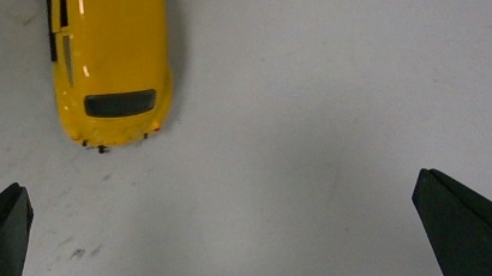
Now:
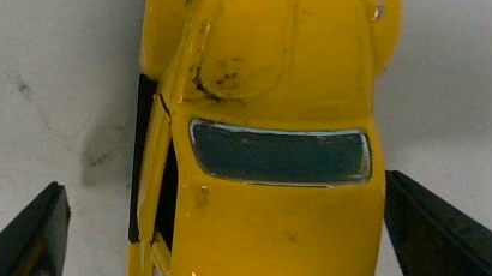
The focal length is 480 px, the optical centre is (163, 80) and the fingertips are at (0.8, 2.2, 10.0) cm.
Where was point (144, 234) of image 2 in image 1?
[57, 31]
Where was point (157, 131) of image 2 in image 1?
out of view
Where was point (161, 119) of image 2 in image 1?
out of view
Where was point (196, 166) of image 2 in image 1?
out of view
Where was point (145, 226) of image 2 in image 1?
[56, 26]
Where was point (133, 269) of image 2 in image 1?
[55, 61]
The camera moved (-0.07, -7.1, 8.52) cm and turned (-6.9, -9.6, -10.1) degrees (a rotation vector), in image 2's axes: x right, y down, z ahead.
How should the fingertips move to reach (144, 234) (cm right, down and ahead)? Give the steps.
In image 1: (57, 31)
Lens distortion: small
Without the rotation = (57, 31) rotated by (6.9, 9.6, 10.1) degrees = (153, -38)
Parallax in y = -38 − 234 = -272 px
Pixels from centre = -38 − 80 = -118 px
Depth = (focal length × move down − pixels from centre × move ahead) / parallax = (480 × (-7.1) − (-118) × 8.52) / (-272) = (-3408 − (-1005.36)) / (-272) = -2402.64 / (-272) = 8.8 cm
Right of the camera = (x − centre x) × depth / focal length = (144 − 163) × 8.8 / 480 = -0.3 cm
Down from the camera = (y − centre y) × depth / focal length = (234 − 80) × 8.8 / 480 = 2.8 cm
From the fingertips = (right, down, depth) − fingertips = (-0.3, 2.8, 8.8) − (0.8, 2.2, 10.0) = (-1.1, 0.6, -1.2) cm
Would closing now pinch that exact spot? yes
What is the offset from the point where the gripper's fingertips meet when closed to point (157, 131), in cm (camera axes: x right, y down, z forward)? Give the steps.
In image 1: out of view, so can't triangulate
Depth ≈ 8.5 cm
Right of the camera = (x − centre x) × depth / focal length = (157 − 163) × 8.5 / 480 = -0.1 cm
Down from the camera = (y − centre y) × depth / focal length = (131 − 80) × 8.5 / 480 = 0.9 cm
From the fingertips = (right, down, depth) − fingertips = (-0.1, 0.9, 8.5) − (0.8, 2.2, 10.0) = (-0.9, -1.3, -1.5) cm
Would closing now pinch that exact spot? no
